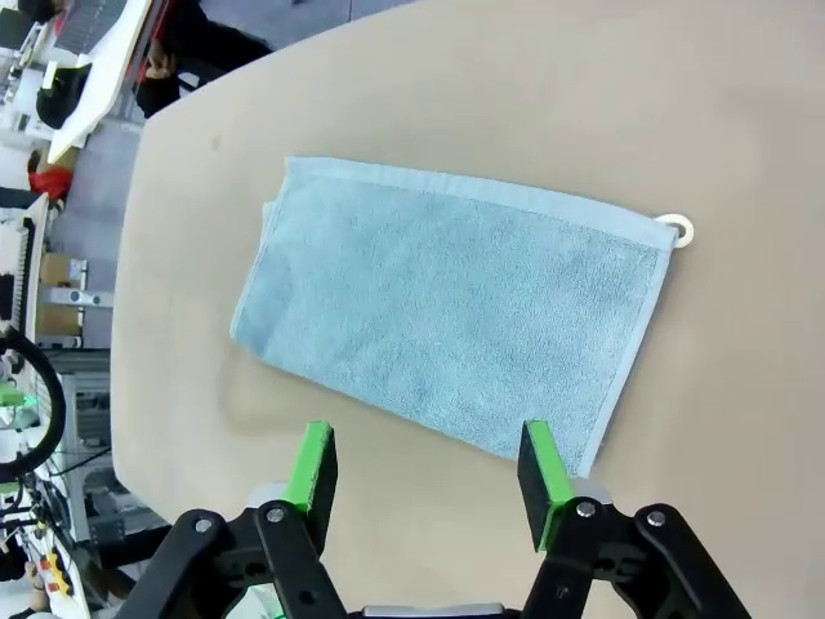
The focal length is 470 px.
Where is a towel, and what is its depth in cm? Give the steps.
Position in the image: (451, 308)
Edges: (407, 418), (486, 180)
Span in pixels = √((486 - 407)² + (418 - 180)²) = 251 px
Physical span ≈ 18.6 cm
Distance from the camera = focal length · physical span / span in pixels = 470 · 18.6 / 251 = 34.8 cm
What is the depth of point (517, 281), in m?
0.309
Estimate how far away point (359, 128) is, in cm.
38.9
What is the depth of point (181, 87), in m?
1.635
